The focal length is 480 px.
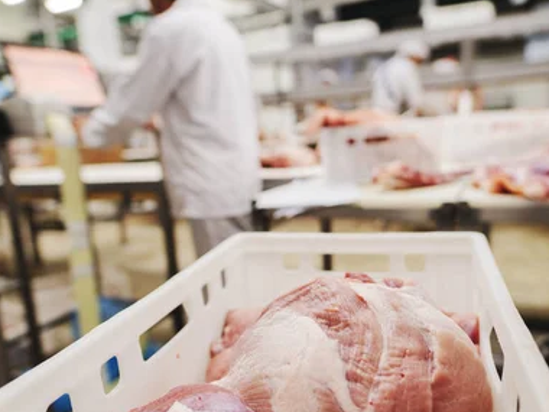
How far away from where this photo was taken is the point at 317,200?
6.33 ft

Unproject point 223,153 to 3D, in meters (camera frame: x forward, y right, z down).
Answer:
(2.42, -0.26, -0.26)

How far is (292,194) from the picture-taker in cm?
209

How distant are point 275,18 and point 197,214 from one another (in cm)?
762

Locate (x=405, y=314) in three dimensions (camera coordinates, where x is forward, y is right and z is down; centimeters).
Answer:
(66, 18, 15)

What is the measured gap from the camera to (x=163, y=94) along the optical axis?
2358 mm

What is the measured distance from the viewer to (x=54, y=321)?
293 centimetres

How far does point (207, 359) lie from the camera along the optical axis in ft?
3.04

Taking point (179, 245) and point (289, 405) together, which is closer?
point (289, 405)

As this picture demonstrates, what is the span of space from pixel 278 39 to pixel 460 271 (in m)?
11.3

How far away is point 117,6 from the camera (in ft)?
37.4

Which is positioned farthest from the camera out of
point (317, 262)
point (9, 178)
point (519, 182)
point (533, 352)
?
point (9, 178)

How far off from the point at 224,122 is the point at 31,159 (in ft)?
10.9

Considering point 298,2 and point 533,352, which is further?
point 298,2

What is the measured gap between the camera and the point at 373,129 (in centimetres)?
235

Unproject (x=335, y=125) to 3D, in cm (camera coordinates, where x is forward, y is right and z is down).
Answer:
(230, 29, -38)

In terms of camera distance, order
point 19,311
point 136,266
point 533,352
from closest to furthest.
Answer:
point 533,352 < point 19,311 < point 136,266

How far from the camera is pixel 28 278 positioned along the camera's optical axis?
7.99 feet

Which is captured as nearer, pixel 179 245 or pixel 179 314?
pixel 179 314

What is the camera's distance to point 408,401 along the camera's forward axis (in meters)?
0.58

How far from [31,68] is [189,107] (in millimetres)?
790

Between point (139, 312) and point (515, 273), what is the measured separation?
4.25 m

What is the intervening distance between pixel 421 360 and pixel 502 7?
31.1 feet
